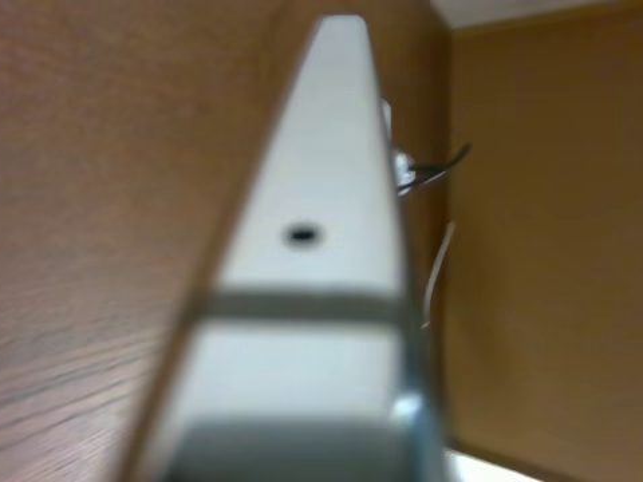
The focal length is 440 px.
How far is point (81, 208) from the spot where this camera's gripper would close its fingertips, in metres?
0.20

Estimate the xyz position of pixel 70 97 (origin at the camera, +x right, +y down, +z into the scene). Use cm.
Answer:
(-12.7, -7.3, 22.6)

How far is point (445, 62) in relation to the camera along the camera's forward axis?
780 millimetres

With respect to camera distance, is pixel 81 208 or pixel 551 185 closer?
pixel 81 208

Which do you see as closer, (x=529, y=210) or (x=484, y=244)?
(x=529, y=210)

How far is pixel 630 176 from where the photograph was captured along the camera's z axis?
2.171 ft

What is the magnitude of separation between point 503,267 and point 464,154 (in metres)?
0.22

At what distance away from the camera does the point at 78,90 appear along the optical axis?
0.752ft

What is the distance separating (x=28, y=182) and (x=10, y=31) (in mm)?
68

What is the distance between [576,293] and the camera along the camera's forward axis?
0.72 meters

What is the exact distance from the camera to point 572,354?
0.73 meters

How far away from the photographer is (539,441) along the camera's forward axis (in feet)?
2.53

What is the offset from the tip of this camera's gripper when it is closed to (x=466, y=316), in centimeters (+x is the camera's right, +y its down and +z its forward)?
(27.9, 11.3, 73.6)

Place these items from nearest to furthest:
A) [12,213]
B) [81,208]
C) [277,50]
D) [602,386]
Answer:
[12,213]
[81,208]
[277,50]
[602,386]

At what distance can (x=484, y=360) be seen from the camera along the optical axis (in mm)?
817

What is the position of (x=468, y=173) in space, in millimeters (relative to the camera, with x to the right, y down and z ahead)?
(280, -129, 813)

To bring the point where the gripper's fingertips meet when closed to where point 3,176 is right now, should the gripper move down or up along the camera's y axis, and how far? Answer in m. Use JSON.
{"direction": "up", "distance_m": 0.063}

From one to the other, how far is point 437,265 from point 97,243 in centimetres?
64.9

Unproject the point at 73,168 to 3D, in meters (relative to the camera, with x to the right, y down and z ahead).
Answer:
(-0.127, -0.037, 0.229)

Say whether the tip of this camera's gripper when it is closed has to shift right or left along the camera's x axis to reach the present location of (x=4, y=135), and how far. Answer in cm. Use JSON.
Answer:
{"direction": "left", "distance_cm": 14.7}

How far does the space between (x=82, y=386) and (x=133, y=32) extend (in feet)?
0.65

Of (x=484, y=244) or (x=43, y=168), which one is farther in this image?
(x=484, y=244)

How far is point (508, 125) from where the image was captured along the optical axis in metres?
0.77

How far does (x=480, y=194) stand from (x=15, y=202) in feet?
2.44

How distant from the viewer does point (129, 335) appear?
26.0 centimetres

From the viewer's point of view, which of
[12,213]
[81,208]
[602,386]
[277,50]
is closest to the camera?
[12,213]

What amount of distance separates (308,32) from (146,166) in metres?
0.22
